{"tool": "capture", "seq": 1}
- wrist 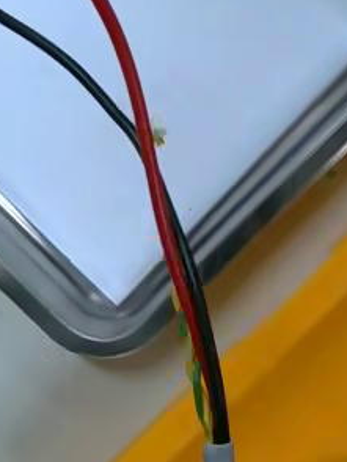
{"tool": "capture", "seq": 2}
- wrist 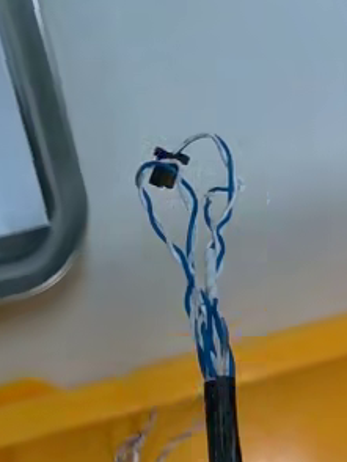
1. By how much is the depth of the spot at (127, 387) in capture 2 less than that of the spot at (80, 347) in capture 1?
5.0 cm
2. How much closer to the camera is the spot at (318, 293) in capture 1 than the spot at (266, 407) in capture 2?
8.0 cm
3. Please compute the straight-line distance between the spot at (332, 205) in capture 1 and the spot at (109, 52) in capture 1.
13.7 cm
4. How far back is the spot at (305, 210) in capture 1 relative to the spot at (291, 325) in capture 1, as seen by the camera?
6.0 cm
